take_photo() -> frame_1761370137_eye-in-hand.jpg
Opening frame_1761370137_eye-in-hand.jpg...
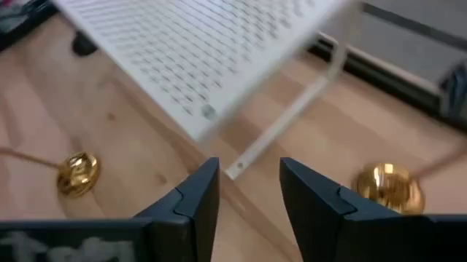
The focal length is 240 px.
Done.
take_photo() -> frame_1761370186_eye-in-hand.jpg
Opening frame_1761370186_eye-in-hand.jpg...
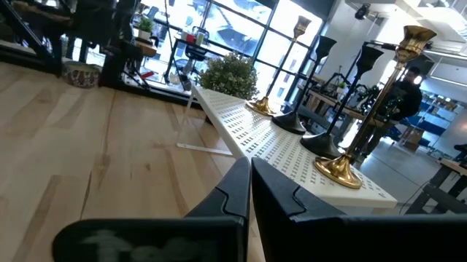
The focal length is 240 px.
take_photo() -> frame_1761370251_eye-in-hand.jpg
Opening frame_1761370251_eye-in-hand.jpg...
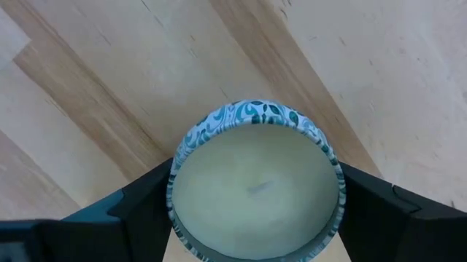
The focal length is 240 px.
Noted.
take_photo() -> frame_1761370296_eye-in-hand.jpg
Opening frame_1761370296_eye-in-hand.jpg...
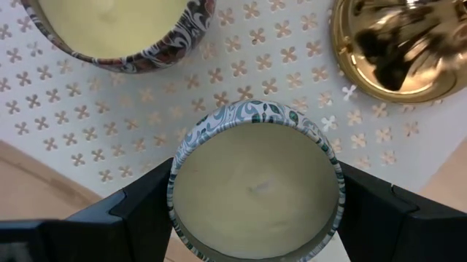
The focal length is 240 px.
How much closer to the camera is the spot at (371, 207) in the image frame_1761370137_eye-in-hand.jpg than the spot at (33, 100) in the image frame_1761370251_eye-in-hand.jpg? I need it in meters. 0.044 meters.
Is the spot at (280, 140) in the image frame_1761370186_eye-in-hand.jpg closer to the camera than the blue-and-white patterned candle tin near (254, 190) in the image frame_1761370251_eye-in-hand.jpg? Nope.
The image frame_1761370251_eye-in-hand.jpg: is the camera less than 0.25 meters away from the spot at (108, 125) Yep.
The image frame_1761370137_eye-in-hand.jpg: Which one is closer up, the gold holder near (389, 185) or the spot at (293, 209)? The spot at (293, 209).
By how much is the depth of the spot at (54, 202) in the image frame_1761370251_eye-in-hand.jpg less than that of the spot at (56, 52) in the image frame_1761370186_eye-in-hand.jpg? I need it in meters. 0.451 meters.
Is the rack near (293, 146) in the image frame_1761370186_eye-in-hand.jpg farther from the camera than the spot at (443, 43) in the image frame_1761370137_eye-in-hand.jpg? Nope.
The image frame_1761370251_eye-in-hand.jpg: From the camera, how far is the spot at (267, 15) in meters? 0.099 meters.
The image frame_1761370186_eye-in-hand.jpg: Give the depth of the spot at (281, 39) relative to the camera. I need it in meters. 3.757 meters.
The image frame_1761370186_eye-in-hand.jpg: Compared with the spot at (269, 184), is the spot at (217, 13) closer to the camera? Nope.
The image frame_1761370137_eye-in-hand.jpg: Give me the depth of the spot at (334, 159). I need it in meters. 0.273 meters.
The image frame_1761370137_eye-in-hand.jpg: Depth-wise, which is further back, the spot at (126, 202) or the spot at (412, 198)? The spot at (126, 202).
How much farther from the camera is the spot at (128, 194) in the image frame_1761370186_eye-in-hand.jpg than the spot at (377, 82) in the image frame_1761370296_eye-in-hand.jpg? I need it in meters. 0.235 meters.
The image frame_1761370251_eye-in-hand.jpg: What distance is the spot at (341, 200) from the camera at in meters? 0.081 meters.
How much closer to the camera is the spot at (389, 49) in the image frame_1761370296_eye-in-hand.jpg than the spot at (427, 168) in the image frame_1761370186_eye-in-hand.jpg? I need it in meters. 2.986 meters.
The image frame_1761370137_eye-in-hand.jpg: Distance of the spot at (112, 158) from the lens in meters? 0.334 meters.
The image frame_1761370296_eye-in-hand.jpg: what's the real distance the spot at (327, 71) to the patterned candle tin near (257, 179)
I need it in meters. 0.056 meters.
